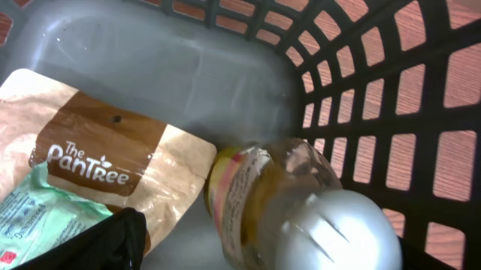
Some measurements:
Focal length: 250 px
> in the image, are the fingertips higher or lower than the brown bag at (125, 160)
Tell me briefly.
The fingertips are lower in the image.
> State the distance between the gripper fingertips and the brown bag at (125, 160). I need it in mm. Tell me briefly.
Around 114 millimetres, I'd say.
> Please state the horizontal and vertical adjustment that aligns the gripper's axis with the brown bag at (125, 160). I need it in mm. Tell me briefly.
Go 81 millimetres to the left and 20 millimetres down.
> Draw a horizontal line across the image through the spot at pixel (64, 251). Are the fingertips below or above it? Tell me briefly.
The fingertips appear above the spot at pixel (64, 251) in the image.
